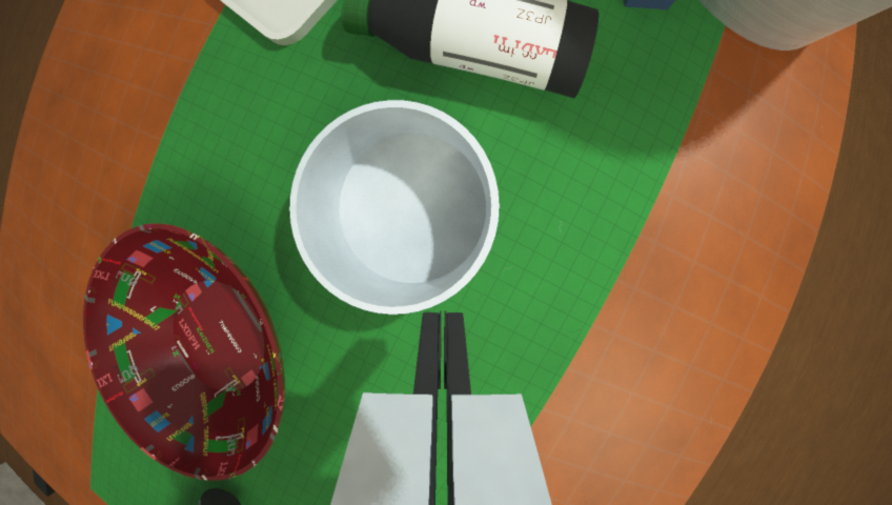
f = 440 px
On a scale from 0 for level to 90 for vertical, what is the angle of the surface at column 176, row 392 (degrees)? 51
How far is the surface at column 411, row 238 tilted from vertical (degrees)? 90
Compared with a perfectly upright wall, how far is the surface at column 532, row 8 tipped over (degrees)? 78
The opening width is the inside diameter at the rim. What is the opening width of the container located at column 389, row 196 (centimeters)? 8.0
